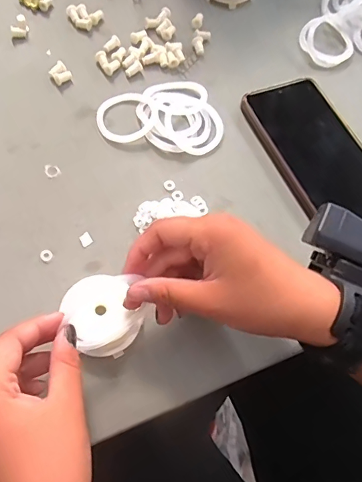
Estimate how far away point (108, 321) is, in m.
0.296
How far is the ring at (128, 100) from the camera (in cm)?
39.3
